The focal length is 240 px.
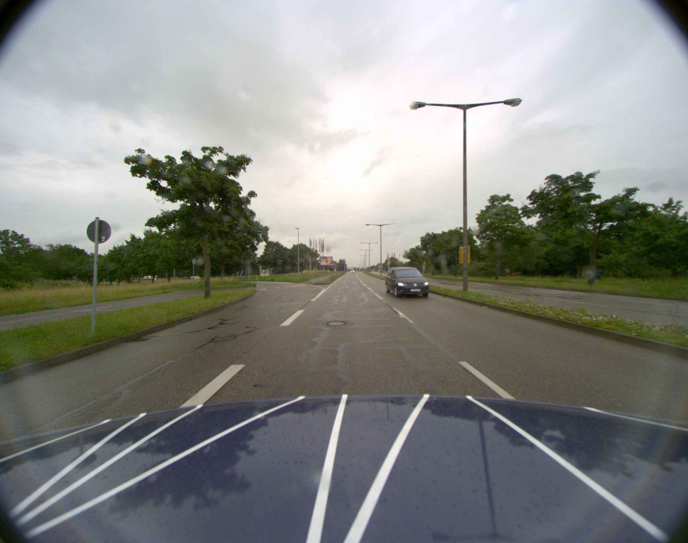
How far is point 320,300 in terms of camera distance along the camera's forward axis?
14.0m

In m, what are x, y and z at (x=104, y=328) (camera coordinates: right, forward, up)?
(-6.38, 6.42, -1.46)

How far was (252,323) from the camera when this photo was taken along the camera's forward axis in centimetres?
823

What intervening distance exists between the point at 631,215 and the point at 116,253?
108396 millimetres

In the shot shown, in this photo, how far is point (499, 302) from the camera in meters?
9.76

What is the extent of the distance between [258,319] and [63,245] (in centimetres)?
10966

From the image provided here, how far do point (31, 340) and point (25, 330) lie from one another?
66.2 inches

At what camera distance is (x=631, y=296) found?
14748 mm

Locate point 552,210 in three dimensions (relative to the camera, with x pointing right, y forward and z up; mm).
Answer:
(16960, 19803, 5255)

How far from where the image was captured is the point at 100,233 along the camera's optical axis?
5.96 meters

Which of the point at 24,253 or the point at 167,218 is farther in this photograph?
the point at 24,253

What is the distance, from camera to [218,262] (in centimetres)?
3548

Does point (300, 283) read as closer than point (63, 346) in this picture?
No

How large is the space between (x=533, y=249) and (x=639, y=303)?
1279 inches

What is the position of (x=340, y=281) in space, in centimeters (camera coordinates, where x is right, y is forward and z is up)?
(-66, 3452, -108)

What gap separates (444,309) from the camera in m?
10.0

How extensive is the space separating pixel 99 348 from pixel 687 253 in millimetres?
56429

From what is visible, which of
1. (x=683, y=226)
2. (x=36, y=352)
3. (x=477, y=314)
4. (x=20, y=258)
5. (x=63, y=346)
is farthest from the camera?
(x=20, y=258)

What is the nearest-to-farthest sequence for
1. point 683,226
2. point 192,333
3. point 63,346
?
point 63,346
point 192,333
point 683,226

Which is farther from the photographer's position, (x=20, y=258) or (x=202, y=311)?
(x=20, y=258)

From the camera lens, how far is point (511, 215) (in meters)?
27.9

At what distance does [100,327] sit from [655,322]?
52.7 feet

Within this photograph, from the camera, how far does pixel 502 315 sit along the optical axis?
8.22m
